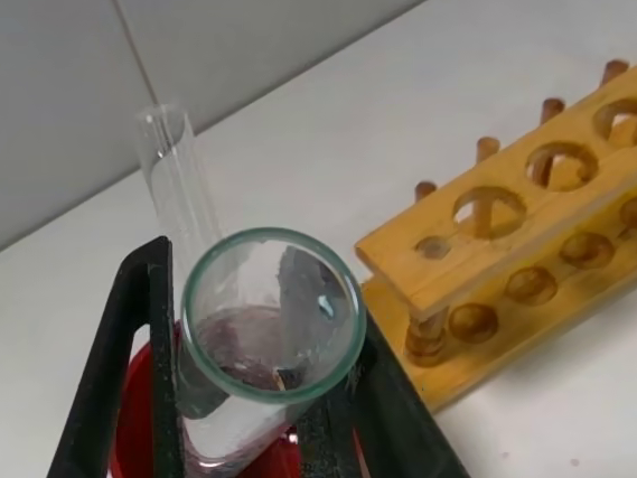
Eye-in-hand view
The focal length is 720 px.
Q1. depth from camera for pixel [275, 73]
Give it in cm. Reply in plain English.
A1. 43.6 cm, roughly.

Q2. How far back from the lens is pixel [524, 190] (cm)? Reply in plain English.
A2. 26.0 cm from the camera.

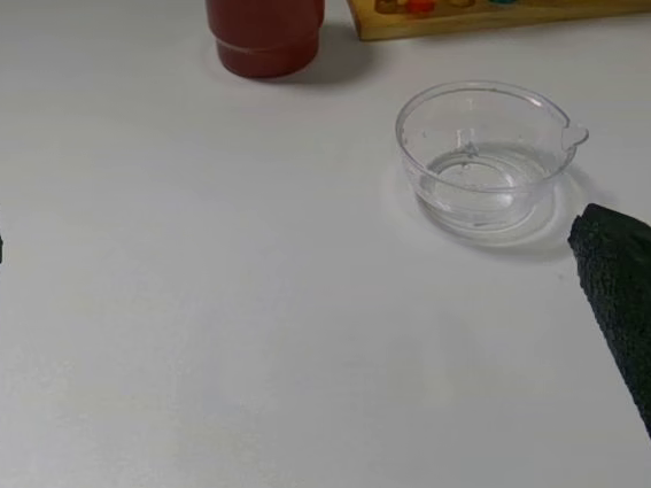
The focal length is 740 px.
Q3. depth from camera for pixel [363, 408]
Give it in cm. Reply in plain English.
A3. 31.8 cm, roughly.

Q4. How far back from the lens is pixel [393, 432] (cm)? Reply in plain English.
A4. 31.0 cm from the camera.

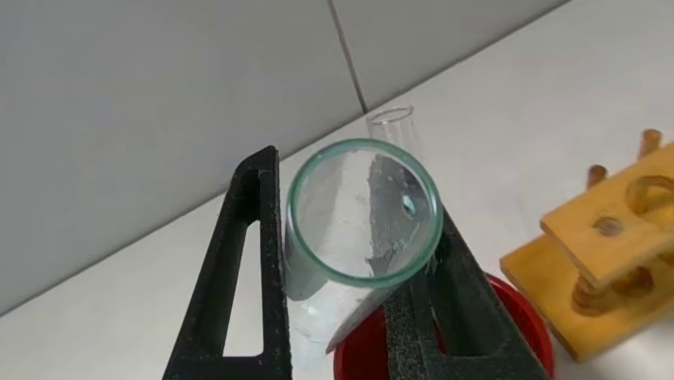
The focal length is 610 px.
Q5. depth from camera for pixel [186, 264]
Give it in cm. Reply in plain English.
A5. 40.7 cm, roughly.

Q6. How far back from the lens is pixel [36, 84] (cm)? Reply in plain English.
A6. 31.8 cm from the camera.

